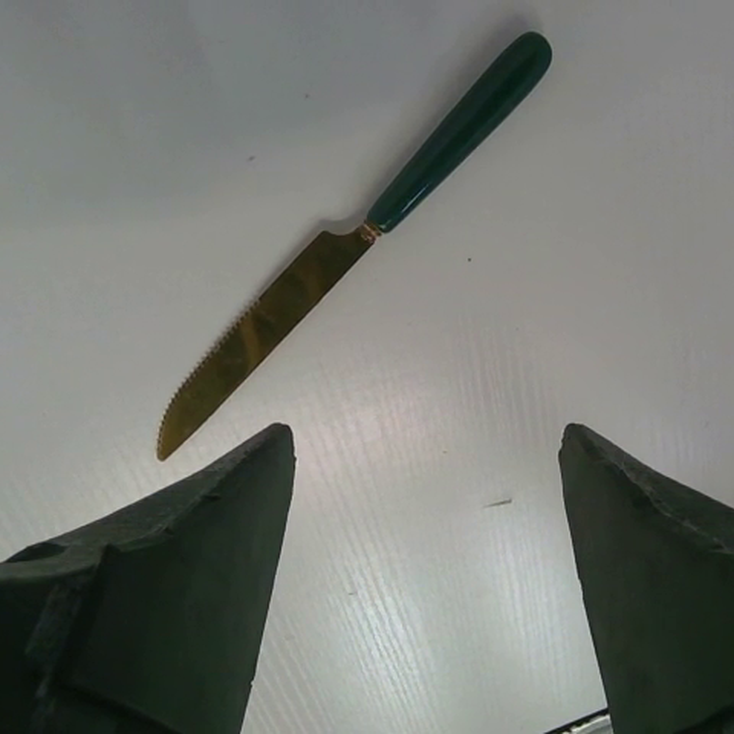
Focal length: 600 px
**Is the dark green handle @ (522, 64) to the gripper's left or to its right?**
right

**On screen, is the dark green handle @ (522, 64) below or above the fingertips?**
above

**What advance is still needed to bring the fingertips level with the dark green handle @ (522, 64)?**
4.6 in

